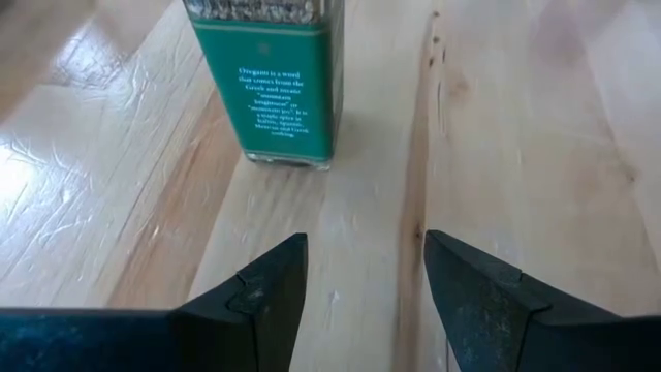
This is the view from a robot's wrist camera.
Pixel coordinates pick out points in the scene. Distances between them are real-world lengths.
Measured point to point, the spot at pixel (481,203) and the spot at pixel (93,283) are 6.4 inches apart.
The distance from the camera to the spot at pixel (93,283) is 5.1 inches.
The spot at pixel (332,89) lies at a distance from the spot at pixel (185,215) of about 3.3 inches.
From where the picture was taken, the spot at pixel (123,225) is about 5.6 inches away.
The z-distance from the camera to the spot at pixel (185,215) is 5.7 inches.
